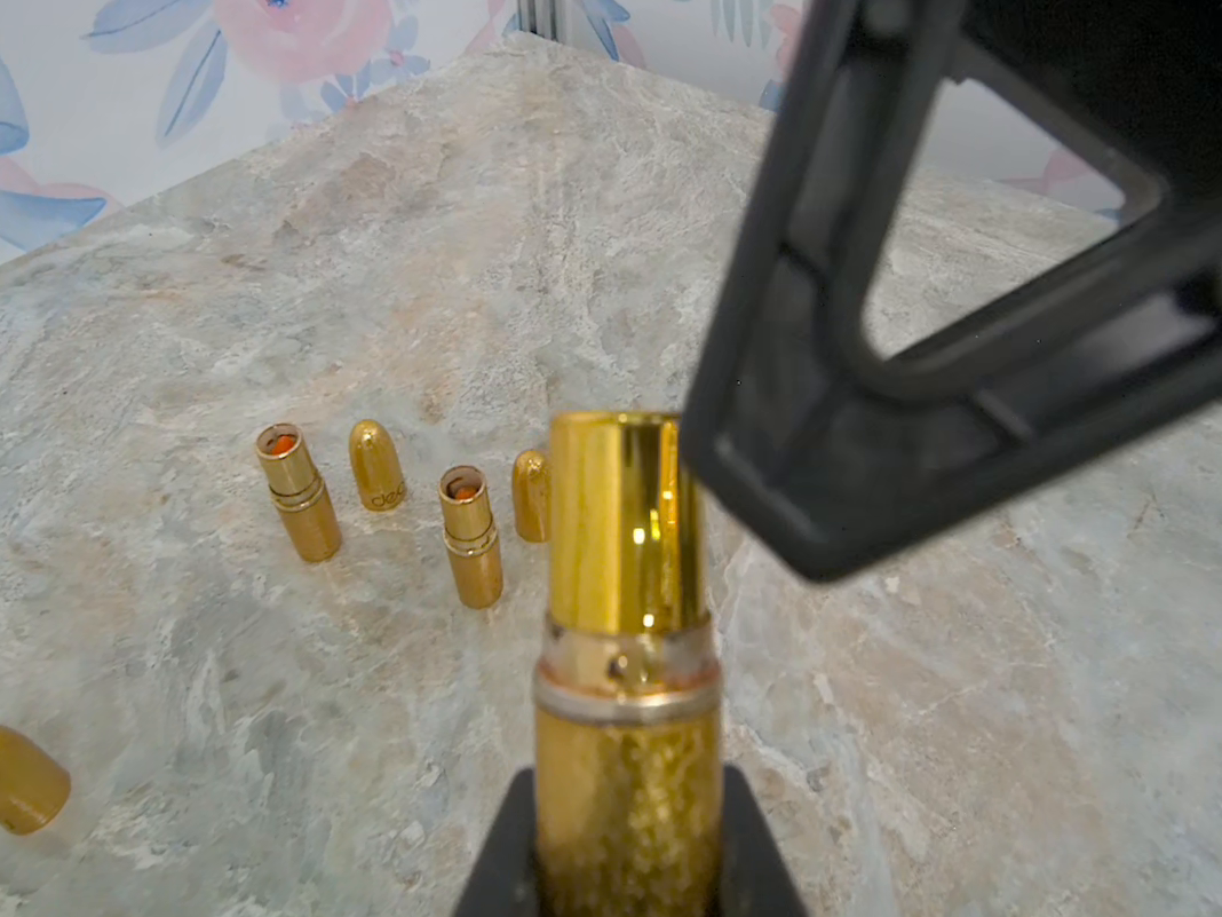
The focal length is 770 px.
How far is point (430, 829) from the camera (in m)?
0.246
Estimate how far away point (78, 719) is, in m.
0.269
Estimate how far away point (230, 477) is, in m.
0.346
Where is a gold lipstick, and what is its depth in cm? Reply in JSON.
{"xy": [626, 684], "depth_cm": 7.1}
